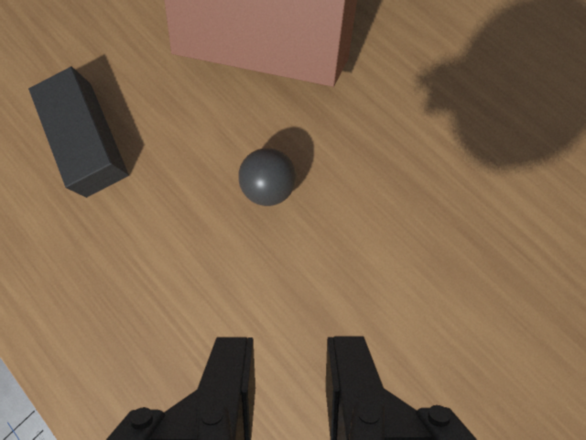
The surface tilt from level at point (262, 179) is 22°.
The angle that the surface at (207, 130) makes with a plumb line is 90°.
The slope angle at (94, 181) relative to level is 90°.
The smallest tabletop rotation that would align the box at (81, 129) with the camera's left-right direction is 64°.
